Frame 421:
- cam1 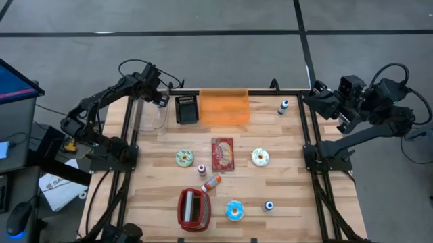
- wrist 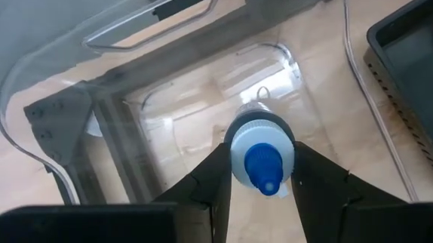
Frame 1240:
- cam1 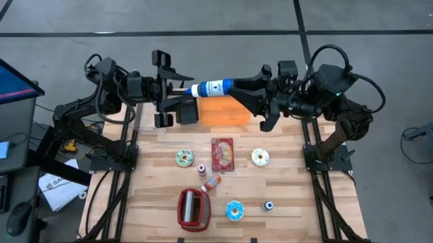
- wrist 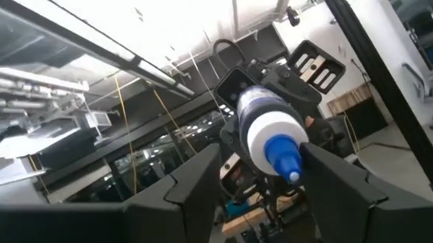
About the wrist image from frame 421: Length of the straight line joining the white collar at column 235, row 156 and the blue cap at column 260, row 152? 12 mm
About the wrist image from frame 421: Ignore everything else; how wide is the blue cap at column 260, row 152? 13 mm
